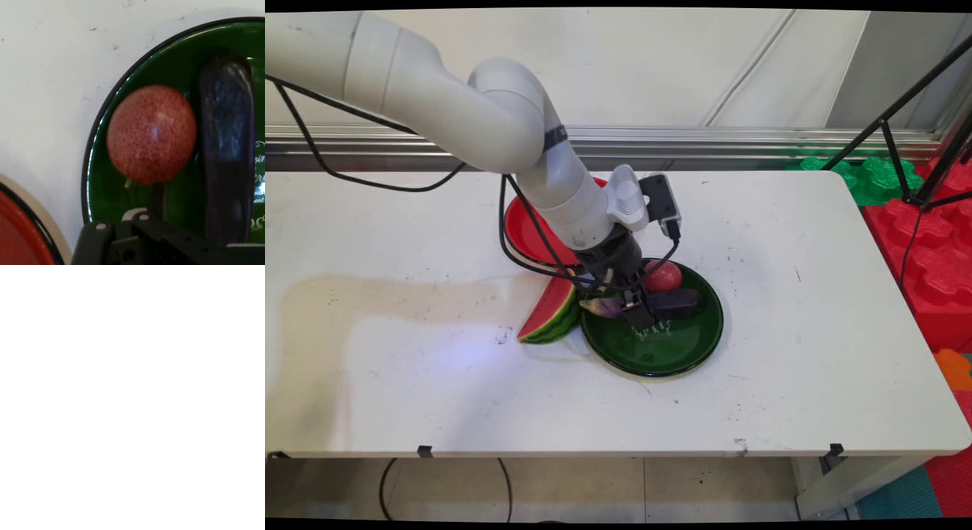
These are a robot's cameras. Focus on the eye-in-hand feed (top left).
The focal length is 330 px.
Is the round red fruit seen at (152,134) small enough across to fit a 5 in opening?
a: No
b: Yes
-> b
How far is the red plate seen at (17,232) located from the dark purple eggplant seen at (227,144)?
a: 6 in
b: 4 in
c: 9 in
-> a
